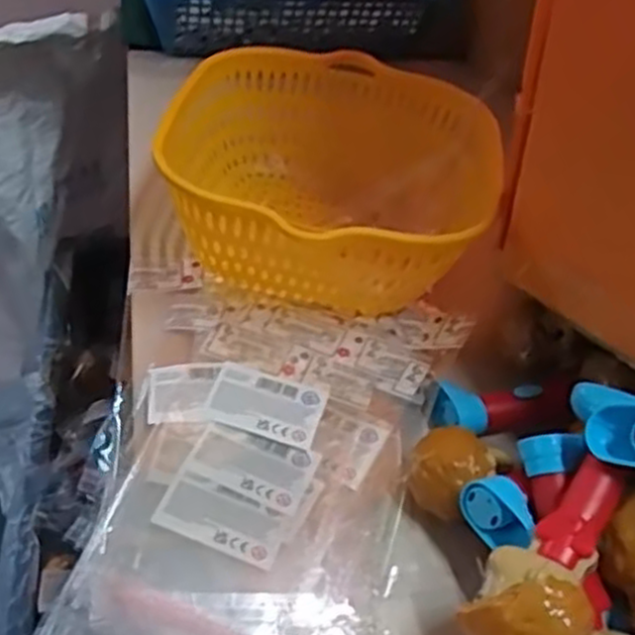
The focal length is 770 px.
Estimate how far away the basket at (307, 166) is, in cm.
47.3
